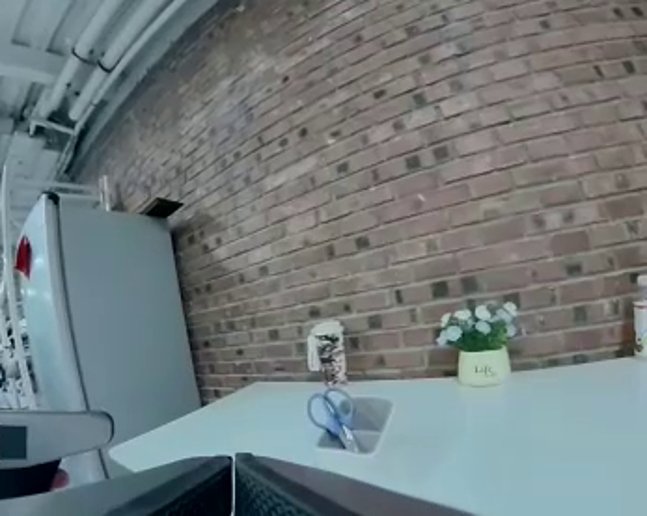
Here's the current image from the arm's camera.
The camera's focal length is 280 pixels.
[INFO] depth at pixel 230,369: 1015 millimeters
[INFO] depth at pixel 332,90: 904 millimeters
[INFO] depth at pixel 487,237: 724 millimeters
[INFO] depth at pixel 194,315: 1107 millimeters
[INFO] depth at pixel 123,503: 43 millimeters
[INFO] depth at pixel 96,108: 1564 millimeters
